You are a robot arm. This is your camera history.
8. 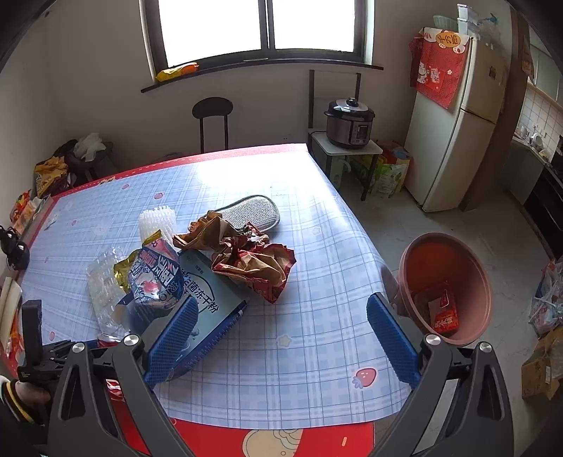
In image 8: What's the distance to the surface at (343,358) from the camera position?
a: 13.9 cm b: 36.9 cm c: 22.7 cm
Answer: c
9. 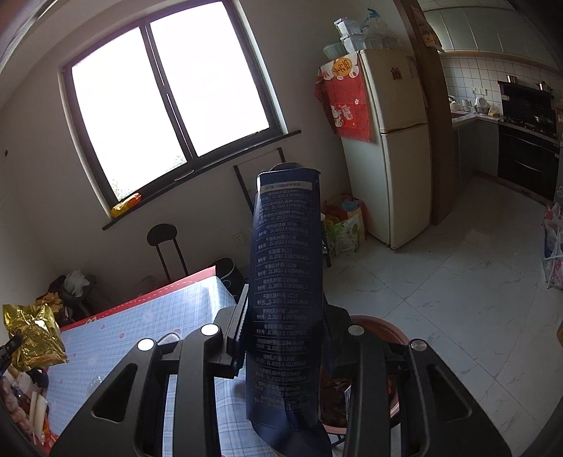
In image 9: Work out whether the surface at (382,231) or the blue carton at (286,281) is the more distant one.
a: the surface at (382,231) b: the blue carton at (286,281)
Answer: a
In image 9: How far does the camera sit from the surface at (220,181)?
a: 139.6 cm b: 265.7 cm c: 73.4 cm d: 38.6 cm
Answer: a
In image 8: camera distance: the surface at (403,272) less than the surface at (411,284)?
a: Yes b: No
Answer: a
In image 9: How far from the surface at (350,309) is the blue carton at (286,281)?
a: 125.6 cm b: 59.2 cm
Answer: a
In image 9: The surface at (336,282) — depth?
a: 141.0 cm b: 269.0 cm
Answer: a
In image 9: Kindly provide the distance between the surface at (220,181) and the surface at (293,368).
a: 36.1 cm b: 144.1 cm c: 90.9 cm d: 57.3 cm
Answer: b
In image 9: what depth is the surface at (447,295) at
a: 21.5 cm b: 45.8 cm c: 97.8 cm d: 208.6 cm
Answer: c
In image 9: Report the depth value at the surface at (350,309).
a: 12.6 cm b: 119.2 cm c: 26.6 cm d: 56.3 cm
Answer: b
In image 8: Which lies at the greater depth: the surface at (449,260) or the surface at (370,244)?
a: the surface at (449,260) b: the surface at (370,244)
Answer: a
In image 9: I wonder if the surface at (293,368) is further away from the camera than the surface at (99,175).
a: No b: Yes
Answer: a
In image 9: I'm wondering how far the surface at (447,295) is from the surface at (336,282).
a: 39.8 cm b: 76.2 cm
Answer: b
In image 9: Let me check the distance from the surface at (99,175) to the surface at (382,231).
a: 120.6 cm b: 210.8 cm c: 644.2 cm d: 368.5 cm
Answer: b
